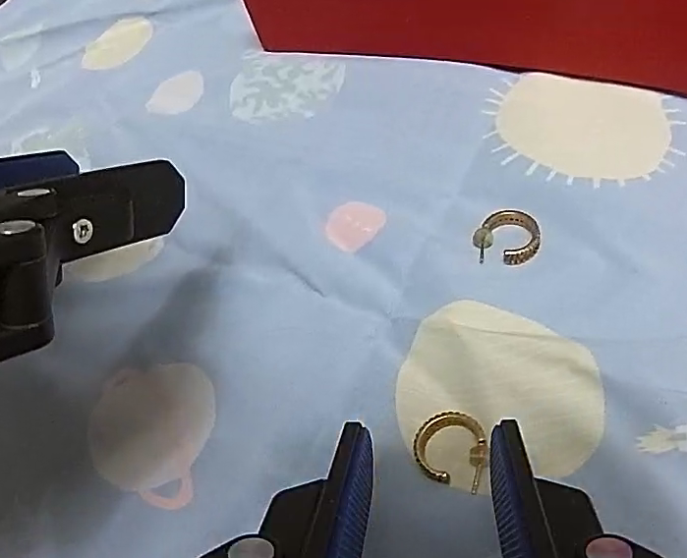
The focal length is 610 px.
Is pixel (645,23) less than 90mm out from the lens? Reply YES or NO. NO.
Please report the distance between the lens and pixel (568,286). Around 154mm.
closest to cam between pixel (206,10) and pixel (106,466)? Pixel (106,466).
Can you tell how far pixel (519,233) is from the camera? Around 168mm.
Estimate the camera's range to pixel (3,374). Around 187mm.
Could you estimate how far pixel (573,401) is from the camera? Around 135mm.
